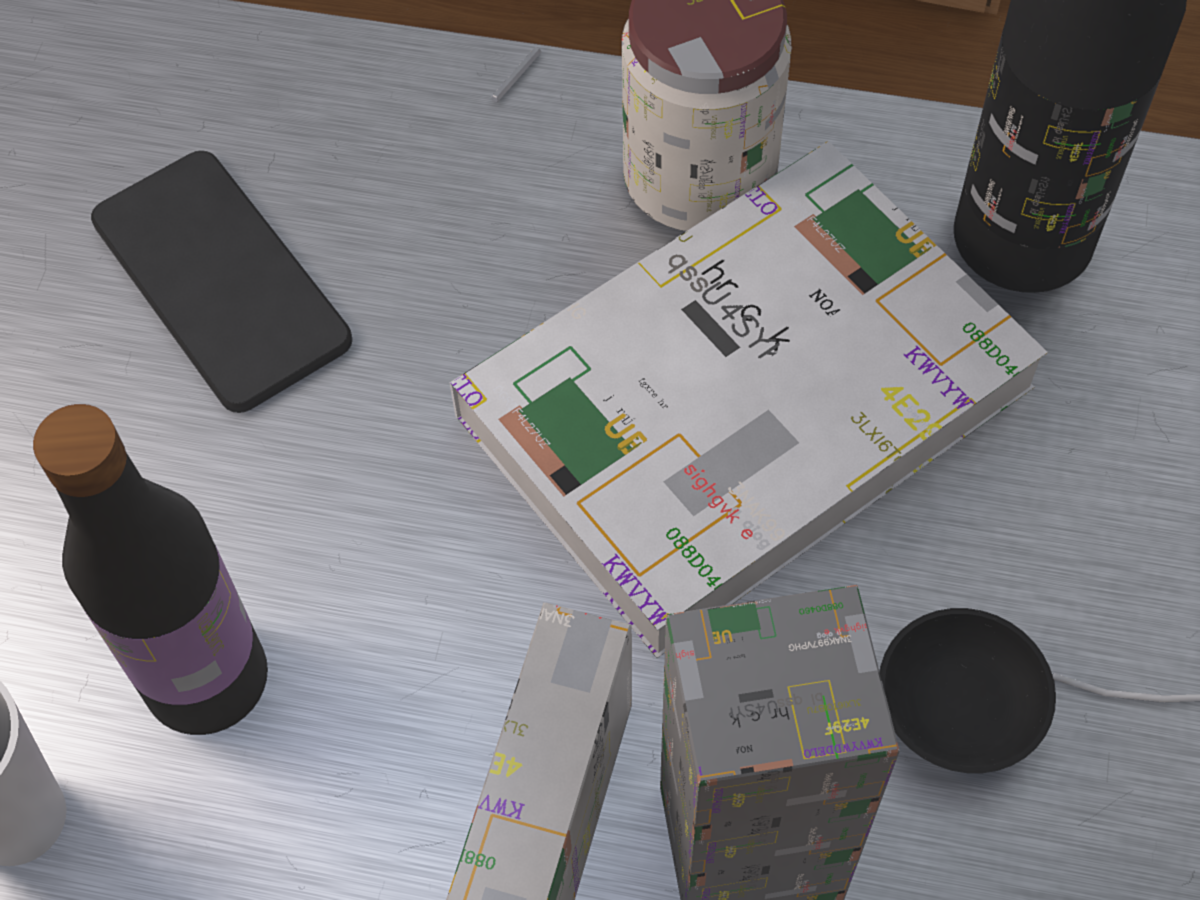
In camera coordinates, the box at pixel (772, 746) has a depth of 639 mm.
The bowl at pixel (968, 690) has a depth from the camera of 856 mm.
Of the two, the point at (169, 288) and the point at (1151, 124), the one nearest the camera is the point at (169, 288).
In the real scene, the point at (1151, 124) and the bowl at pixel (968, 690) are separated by 1234 mm, point to point.
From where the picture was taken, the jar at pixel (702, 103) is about 892 mm away.
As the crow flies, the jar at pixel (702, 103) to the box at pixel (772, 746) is 372 mm.
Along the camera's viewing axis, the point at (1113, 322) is 957 mm out.
